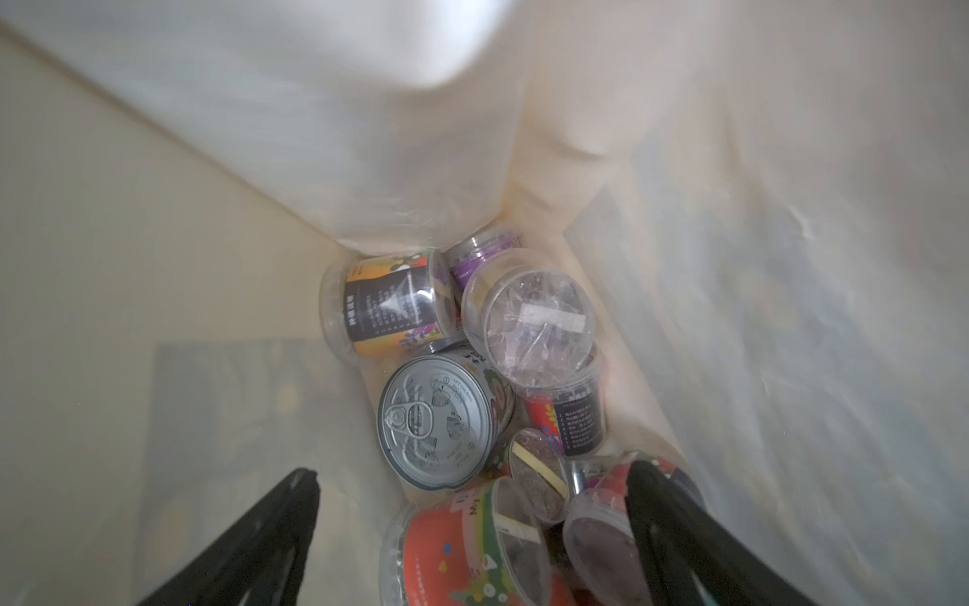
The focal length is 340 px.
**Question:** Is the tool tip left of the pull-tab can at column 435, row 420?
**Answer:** No.

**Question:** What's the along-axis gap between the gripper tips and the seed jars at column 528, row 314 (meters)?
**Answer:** 0.107 meters.

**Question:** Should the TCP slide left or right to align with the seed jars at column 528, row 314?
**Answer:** Right.

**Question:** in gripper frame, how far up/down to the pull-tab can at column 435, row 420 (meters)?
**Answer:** 0.071 meters down.

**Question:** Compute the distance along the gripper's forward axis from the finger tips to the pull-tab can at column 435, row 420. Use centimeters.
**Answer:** 9.1 centimeters.

